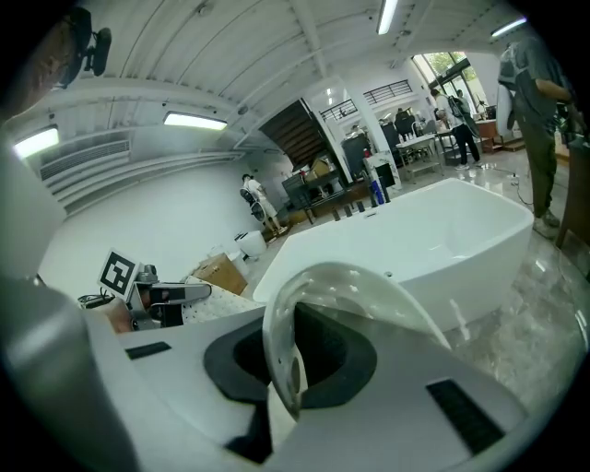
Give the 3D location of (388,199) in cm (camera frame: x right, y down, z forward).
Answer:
(70.8, -26.8, 89.8)

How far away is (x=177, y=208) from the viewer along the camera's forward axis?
218.9 centimetres

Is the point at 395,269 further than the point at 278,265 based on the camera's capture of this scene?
No

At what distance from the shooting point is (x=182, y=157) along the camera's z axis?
206.1 centimetres

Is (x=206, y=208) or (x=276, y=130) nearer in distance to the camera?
(x=206, y=208)

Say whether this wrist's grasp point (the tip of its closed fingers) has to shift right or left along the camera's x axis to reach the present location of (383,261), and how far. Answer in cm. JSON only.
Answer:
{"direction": "right", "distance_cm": 40.3}

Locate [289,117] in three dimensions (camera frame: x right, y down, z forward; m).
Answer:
(-0.119, -3.198, 3.090)

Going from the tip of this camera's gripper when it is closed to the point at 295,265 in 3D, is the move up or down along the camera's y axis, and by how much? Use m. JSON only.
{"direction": "down", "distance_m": 0.135}

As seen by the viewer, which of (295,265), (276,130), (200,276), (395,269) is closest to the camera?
(395,269)

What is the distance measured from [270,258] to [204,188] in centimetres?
227.1

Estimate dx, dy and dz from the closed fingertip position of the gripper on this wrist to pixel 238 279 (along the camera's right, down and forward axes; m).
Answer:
(-0.868, 0.651, 1.960)

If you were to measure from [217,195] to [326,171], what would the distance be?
268.9 cm

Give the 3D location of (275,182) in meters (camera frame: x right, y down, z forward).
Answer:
(-0.705, -2.034, 5.146)

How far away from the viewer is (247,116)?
2559 mm

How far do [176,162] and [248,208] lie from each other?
7.490 feet

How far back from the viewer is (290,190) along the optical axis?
140.91 inches

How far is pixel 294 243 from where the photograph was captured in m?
1.151

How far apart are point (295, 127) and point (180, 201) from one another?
362.4cm

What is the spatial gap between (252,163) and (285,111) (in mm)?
2388

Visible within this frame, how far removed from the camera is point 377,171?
2.267 m

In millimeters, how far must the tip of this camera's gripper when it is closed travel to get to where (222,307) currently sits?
180

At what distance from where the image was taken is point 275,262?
1.015 metres

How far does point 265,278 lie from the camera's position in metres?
0.869

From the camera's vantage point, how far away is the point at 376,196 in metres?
0.942

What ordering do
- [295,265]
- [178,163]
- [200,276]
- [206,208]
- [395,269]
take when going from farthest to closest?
1. [206,208]
2. [178,163]
3. [200,276]
4. [295,265]
5. [395,269]

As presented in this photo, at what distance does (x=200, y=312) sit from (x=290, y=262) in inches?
29.59

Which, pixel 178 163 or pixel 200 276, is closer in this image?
pixel 200 276
